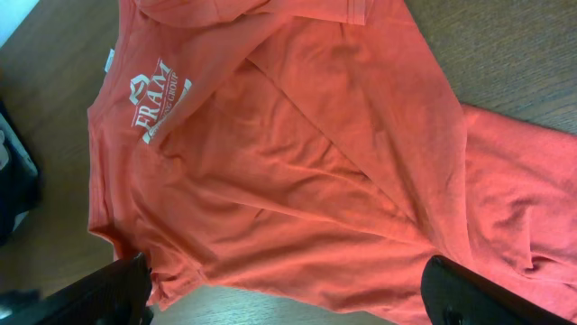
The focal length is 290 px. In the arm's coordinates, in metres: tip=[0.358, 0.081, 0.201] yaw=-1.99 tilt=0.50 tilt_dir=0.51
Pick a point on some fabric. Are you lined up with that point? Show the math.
Fabric: at (299, 168)
Where the gripper would land: (372, 170)
Offset right in the image ~ -0.075 m
Offset up in the image ~ -0.003 m
Image right, in the arm's axes = (cos(yaw), sin(yaw)) = (cos(-1.99), sin(-1.99)) = (-0.407, -0.913)
Image up, in the arm's axes = (-sin(yaw), cos(yaw)) = (0.913, -0.407)
Move = offset right * image right + offset up * image up = -0.075 * (-0.407, -0.913) + (-0.003) * (0.913, -0.407) = (0.028, 0.070) m
Target = tip + move = (0.358, 0.081) + (0.028, 0.070) = (0.386, 0.151) m
Distance to move = sqrt(0.028**2 + 0.070**2) = 0.075 m
Lined up (within 0.02 m)? 0.075 >= 0.02, so no
